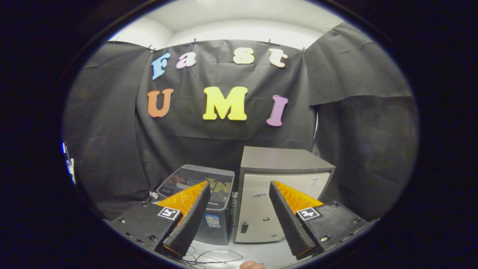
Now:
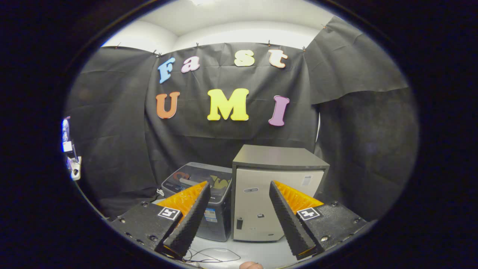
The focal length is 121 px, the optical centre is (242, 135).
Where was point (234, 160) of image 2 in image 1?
[242, 166]
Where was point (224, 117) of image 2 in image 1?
[221, 116]
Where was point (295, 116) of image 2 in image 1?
[293, 116]
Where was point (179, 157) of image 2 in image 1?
[172, 158]
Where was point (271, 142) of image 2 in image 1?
[269, 143]
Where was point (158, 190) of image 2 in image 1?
[151, 193]
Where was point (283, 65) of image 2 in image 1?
[283, 64]
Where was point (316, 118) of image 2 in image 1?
[314, 118]
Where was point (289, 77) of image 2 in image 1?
[288, 77]
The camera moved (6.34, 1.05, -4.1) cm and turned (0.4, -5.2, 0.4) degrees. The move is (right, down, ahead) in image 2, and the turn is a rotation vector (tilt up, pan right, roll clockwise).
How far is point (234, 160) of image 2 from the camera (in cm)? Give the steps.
Same point in image 1: (242, 166)
Lens distortion: small
Corrected for the turn = (242, 166) rotated by (-0.4, 5.2, -0.4) degrees = (253, 167)
Disparity in x = 253 - 234 = 19 px
Pixels from centre = 253 - 242 = 11 px
Depth = (focal length · move right - pixels from centre · move ahead) / disparity = (121 · 6.34 - 11 · (-4.1)) / 19 = (767.14 - (-45.1)) / 19 = 812.24 / 19 = 42.7 cm
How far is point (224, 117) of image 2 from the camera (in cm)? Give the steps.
Same point in image 1: (221, 116)
Lens distortion: small
Corrected for the turn = (221, 116) rotated by (-0.4, 5.2, -0.4) degrees = (232, 117)
Disparity in x = 232 - 224 = 8 px, too small to triangulate
Depth by eye ≈ 99.1 cm
